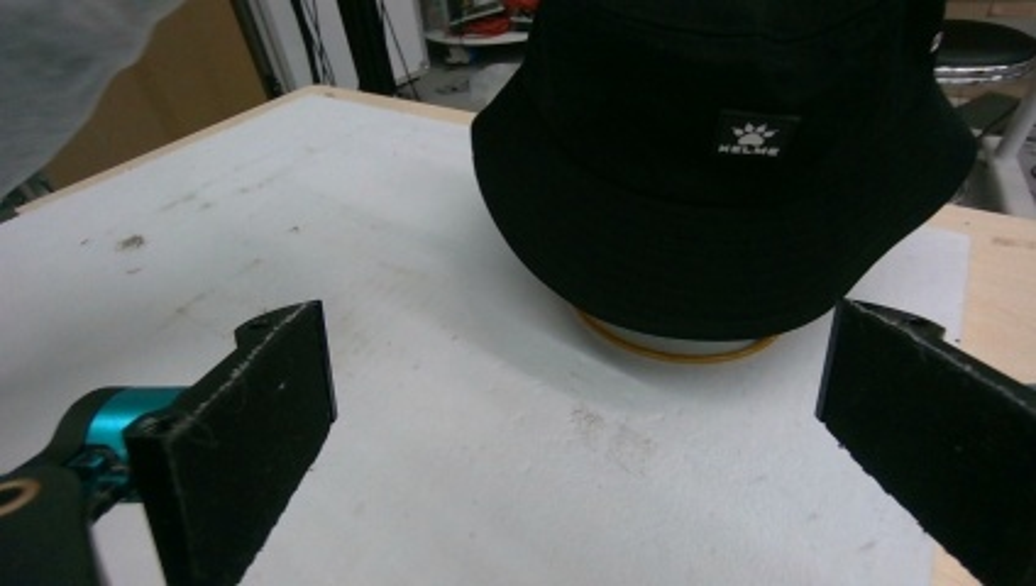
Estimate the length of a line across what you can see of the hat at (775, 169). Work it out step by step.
Actual size ~ 25.5 cm
Opposite edges: (477, 169), (968, 169)
Apparent size = 968 - 477 = 491 px
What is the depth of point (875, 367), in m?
0.080
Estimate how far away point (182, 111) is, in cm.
186.7
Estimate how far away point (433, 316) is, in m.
0.375
